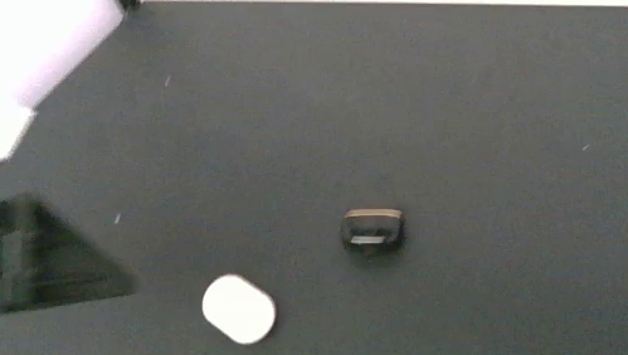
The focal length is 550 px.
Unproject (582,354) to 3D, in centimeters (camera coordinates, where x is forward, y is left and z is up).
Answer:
(37.0, -18.2, -12.0)

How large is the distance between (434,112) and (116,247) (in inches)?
13.72

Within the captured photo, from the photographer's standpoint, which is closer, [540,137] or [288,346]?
[288,346]

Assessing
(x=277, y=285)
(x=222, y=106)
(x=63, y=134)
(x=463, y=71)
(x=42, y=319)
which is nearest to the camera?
(x=277, y=285)

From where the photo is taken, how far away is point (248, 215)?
1.747ft

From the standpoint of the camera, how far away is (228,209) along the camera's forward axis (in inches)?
21.50

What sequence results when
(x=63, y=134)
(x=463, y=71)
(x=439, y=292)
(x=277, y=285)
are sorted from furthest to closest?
(x=63, y=134) → (x=463, y=71) → (x=277, y=285) → (x=439, y=292)

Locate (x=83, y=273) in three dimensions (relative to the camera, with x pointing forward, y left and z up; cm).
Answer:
(34.7, 14.3, -5.9)

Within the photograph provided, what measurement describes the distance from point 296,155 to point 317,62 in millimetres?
157

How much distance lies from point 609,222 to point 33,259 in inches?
16.16

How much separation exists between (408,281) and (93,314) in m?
0.28

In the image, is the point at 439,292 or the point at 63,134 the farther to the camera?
the point at 63,134

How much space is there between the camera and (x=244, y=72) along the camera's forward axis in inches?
27.41

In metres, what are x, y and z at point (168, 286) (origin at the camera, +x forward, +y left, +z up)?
(0.504, 0.131, -0.098)

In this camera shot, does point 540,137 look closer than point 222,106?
Yes

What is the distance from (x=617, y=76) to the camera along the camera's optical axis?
1.717 ft

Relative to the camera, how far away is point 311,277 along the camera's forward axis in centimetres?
46.9

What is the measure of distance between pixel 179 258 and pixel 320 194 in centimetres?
14.5

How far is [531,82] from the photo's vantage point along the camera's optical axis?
1.801ft

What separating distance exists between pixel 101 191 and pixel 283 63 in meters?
0.27

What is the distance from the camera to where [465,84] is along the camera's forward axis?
22.58 inches

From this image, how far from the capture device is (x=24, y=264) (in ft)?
1.03

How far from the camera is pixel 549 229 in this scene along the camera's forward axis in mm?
436
